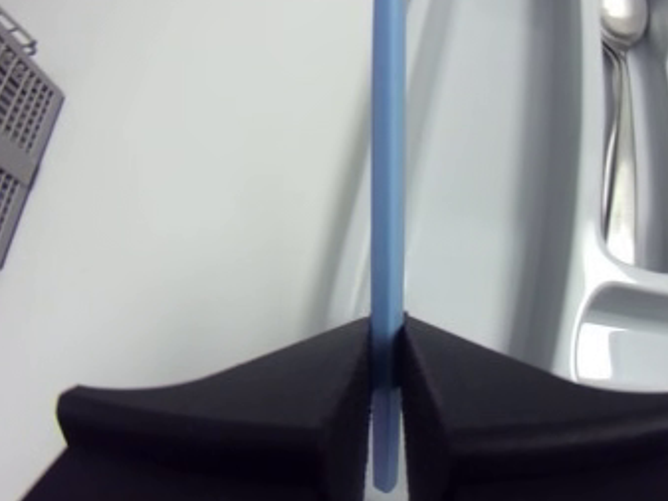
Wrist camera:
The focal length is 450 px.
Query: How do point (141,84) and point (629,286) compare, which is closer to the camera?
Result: Point (629,286)
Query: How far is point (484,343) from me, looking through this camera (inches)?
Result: 7.3 in
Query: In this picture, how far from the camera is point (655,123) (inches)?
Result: 7.7 in
